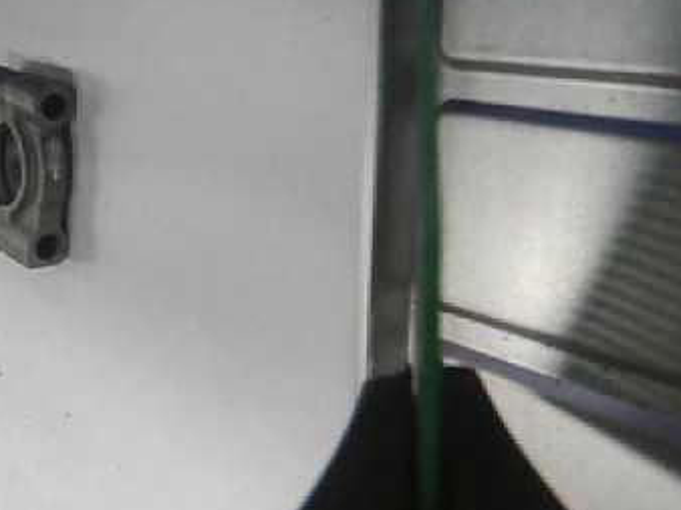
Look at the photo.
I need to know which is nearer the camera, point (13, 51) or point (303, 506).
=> point (303, 506)
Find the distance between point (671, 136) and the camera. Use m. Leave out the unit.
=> 0.141
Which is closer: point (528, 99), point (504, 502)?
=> point (504, 502)
